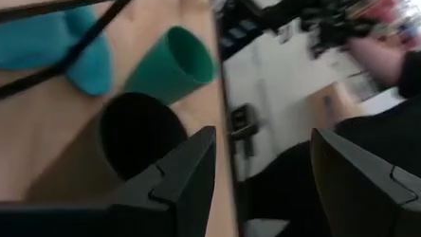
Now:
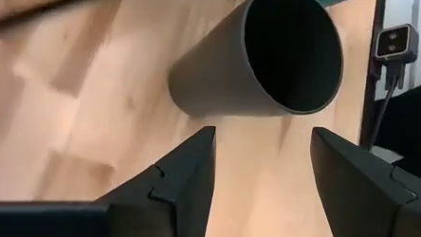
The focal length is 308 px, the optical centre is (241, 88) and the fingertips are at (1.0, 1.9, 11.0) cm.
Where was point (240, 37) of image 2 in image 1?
[96, 146]
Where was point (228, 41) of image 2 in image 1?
[86, 151]
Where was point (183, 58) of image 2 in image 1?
[43, 172]
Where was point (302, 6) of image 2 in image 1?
[149, 110]
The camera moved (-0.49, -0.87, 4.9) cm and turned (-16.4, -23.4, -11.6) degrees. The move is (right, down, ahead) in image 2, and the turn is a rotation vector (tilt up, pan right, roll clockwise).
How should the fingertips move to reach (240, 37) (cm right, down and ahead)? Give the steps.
Same point in image 1: (96, 146)
Lens distortion: small
Corrected for the turn = (96, 146) rotated by (16.4, 23.4, 11.6) degrees = (232, 40)
Shift in x = 232 - 240 = -8 px, too small to triangulate
Depth: about 15.5 cm
Right of the camera = (x - centre x) * depth / focal length = (240 - 241) * 15.5 / 308 = -0.1 cm
Down from the camera = (y - centre y) * depth / focal length = (37 - 88) * 15.5 / 308 = -2.6 cm
Offset = (right, down, depth) - fingertips = (-0.1, -2.6, 15.5) - (1.0, 1.9, 11.0) = (-1.1, -4.5, 4.5) cm
Is that point where the fingertips would close? no
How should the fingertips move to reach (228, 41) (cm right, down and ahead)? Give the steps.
Same point in image 1: (86, 151)
Lens distortion: small
Corrected for the turn = (86, 151) rotated by (16.4, 23.4, 11.6) degrees = (224, 43)
Shift in x = 224 - 228 = -4 px, too small to triangulate
Depth: about 16.6 cm
Right of the camera = (x - centre x) * depth / focal length = (228 - 241) * 16.6 / 308 = -0.7 cm
Down from the camera = (y - centre y) * depth / focal length = (41 - 88) * 16.6 / 308 = -2.5 cm
Offset = (right, down, depth) - fingertips = (-0.7, -2.5, 16.6) - (1.0, 1.9, 11.0) = (-1.7, -4.4, 5.6) cm
Is that point where the fingertips would close? no
